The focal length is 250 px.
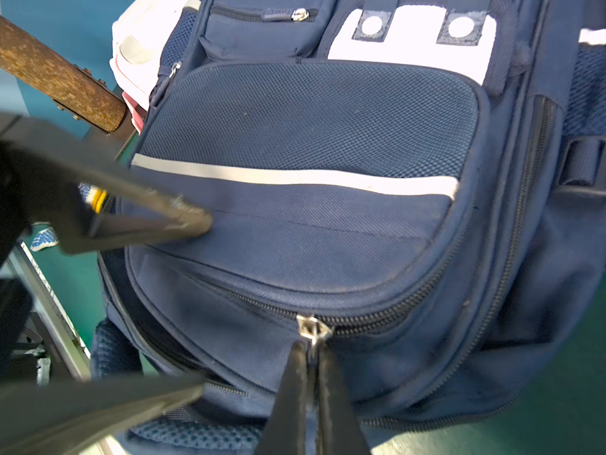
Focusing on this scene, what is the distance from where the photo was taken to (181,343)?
136 mm

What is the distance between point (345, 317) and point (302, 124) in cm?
9.4

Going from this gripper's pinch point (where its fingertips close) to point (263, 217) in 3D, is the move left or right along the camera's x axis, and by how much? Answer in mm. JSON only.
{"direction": "left", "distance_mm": 23}

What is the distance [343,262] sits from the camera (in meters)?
0.105

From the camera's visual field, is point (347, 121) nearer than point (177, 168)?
Yes

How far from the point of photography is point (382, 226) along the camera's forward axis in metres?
0.103

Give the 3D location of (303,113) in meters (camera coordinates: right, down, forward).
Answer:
(0.000, -0.060, 0.141)

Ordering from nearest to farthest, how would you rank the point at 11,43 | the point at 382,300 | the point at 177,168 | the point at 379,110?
1. the point at 382,300
2. the point at 379,110
3. the point at 177,168
4. the point at 11,43

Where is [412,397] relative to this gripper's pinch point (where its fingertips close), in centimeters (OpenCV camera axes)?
(4.6, 2.2, 2.1)

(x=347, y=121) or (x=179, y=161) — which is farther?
(x=179, y=161)

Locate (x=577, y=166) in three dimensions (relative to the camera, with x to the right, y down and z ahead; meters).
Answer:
(0.141, -0.029, 0.133)

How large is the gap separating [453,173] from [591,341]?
4.97 inches

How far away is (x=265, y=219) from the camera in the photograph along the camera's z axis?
0.417 ft

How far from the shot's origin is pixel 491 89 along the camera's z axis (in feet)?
0.435

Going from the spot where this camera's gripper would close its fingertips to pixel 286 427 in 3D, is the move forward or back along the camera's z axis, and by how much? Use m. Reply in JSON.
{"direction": "back", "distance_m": 0.034}

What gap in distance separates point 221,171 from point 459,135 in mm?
121

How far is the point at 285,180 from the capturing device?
0.420ft

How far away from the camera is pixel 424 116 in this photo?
11.8cm

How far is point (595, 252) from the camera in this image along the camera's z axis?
0.426 ft

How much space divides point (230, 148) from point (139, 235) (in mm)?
67

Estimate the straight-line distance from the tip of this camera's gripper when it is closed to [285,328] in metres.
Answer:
0.027

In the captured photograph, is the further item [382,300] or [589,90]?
[589,90]

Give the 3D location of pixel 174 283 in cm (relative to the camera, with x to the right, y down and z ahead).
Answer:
(-7.0, 2.8, 13.8)

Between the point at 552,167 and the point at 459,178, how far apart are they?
0.067 m

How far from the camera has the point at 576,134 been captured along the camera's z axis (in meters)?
0.137

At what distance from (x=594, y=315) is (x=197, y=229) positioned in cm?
21.5

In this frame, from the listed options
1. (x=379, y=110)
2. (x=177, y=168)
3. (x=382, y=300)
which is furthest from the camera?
(x=177, y=168)
